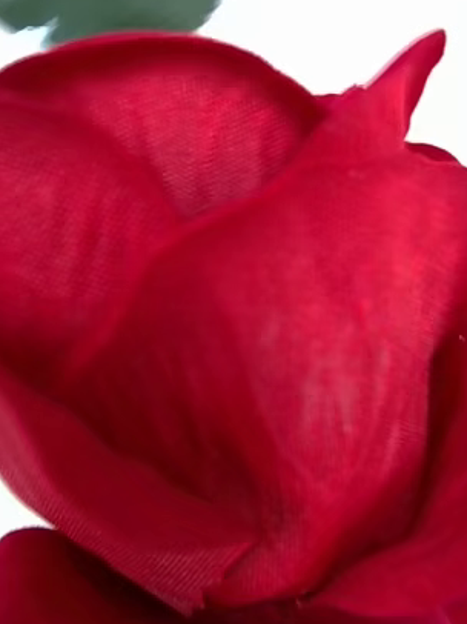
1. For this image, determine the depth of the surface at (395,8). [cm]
19.2 centimetres.
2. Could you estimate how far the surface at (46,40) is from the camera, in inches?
7.7 inches.
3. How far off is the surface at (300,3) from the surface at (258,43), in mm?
19 millimetres.
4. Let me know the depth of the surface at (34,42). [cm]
19.8 centimetres.
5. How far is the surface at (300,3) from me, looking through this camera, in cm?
19.4 centimetres.
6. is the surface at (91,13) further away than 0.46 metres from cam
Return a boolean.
False
